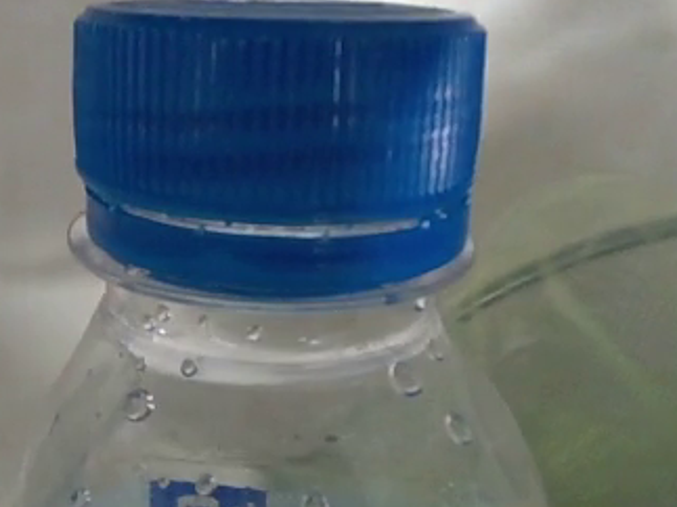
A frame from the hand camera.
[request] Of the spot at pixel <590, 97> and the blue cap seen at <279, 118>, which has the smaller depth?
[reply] The blue cap seen at <279, 118>
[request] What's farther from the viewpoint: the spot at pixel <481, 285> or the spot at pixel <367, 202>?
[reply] The spot at pixel <481, 285>
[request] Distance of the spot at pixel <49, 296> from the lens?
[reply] Approximately 39 cm
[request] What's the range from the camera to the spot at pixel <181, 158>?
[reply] Approximately 8 cm
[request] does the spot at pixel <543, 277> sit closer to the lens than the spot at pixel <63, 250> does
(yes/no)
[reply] Yes
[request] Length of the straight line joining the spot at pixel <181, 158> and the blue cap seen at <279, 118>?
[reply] Approximately 1 cm
